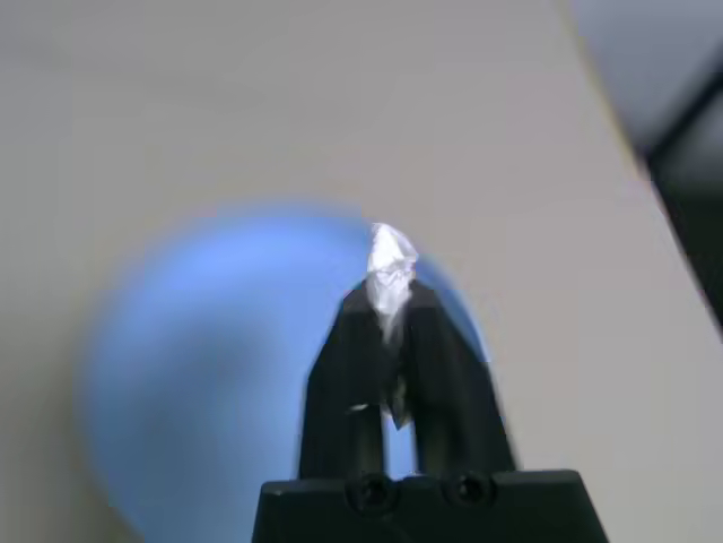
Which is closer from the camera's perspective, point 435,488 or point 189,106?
point 435,488

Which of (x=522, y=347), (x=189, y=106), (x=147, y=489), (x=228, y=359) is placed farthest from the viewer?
(x=189, y=106)

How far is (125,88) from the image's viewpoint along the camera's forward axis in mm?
384

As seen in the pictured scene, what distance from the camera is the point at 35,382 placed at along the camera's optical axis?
223 mm

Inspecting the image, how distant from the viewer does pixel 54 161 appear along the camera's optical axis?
0.317 meters

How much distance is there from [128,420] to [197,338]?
0.174ft

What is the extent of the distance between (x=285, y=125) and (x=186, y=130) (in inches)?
3.34

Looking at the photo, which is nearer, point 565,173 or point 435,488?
point 435,488

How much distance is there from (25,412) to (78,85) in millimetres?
287

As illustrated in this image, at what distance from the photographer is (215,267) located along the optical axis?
25.8 cm

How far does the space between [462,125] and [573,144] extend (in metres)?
0.131

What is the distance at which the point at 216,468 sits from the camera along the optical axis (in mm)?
210

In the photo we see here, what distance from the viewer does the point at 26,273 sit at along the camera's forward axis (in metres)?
0.259

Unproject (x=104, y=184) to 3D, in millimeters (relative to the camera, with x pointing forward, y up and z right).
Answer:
(313, 61, -179)

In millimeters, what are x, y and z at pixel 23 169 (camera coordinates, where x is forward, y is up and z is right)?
(306, 71, -232)

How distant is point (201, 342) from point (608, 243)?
0.347m

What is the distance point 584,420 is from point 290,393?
183 mm

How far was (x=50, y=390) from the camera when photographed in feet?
0.730

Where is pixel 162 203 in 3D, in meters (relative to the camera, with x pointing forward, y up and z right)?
(0.314, 0.048, -0.138)

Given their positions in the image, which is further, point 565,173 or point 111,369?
point 565,173

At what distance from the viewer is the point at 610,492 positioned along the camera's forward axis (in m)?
0.248

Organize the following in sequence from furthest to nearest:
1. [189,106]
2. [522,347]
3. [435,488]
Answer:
[189,106], [522,347], [435,488]

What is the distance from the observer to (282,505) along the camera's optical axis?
0.203ft
